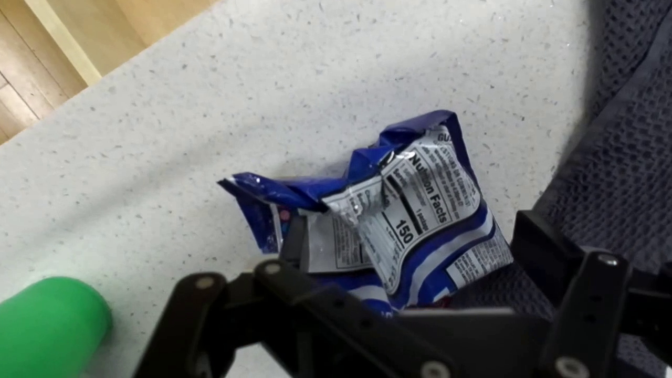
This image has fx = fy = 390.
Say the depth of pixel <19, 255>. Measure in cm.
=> About 24.3 centimetres.
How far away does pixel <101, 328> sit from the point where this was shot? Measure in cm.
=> About 24.4 centimetres.
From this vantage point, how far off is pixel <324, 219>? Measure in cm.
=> About 17.8 centimetres.
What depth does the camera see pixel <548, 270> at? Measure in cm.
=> About 13.6 centimetres.
